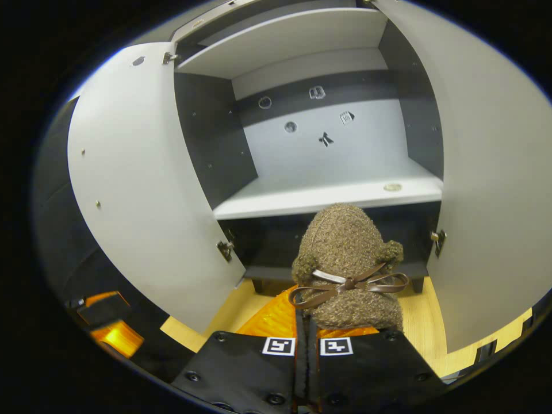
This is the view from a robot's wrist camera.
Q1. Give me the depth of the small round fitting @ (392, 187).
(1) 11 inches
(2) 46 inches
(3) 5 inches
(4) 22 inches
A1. 1

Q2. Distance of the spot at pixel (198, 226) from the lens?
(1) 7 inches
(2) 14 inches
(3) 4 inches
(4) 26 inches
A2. 2

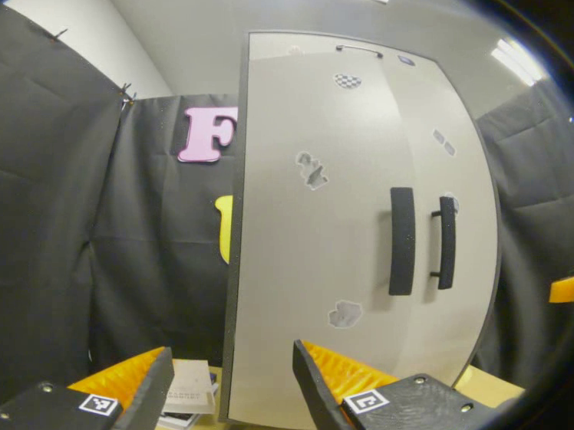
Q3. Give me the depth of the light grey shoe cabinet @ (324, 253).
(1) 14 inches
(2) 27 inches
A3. 1

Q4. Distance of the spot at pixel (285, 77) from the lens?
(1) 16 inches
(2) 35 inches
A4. 1

